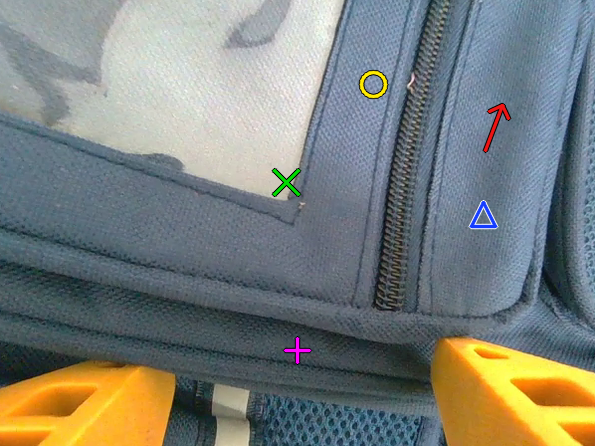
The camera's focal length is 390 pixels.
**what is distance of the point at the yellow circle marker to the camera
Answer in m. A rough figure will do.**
Estimated at 0.09 metres.

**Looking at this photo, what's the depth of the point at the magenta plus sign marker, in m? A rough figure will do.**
0.09 metres or so.

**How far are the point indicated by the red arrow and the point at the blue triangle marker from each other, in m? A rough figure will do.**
My estimate is 0.03 metres.

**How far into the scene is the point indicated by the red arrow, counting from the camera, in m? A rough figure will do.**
Roughly 0.09 metres.

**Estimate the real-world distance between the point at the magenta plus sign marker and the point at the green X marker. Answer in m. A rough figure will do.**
It's about 0.04 metres.

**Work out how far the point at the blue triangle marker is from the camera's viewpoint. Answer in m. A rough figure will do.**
Somewhere near 0.09 metres.

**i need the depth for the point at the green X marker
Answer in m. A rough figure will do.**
Around 0.09 metres.

